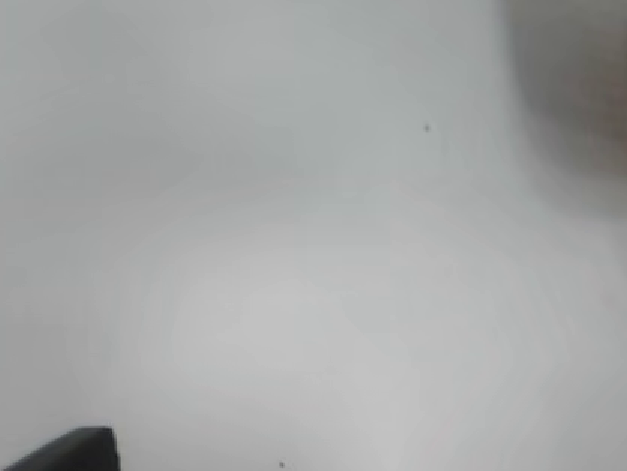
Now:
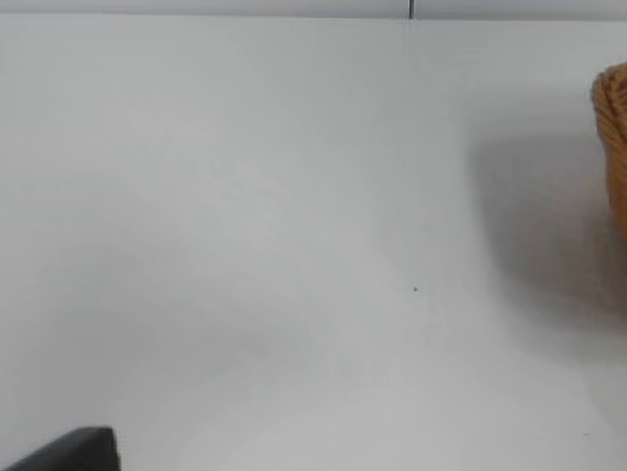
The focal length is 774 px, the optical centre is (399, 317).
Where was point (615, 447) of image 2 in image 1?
out of view
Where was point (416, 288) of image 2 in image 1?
[426, 122]
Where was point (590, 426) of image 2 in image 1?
[614, 290]
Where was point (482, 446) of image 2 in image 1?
[494, 311]
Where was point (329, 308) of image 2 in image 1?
[326, 145]
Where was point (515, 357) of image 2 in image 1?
[536, 208]
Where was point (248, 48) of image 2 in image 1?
out of view
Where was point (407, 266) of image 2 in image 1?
[416, 94]
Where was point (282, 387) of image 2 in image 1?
[274, 240]
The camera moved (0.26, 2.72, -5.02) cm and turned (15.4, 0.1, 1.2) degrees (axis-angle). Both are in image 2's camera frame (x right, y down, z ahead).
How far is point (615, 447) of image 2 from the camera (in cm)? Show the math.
Match in image 1: out of view, so can't triangulate
Depth ≈ 42.0 cm
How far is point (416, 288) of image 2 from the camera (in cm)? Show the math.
Match in image 1: (426, 122)
Lens distortion: small
Corrected for the turn = (426, 122) rotated by (-15.4, -0.1, -1.2) degrees = (422, 334)
Shift in y = 334 - 288 = 46 px
Pixels from centre = 334 - 317 = 17 px
Depth = (focal length * move down - pixels from centre * move ahead) / shift = (774 * 2.72 - 17 * (-5.02)) / 46 = (2105.28 - (-85.34)) / 46 = 2190.62 / 46 = 47.6 cm
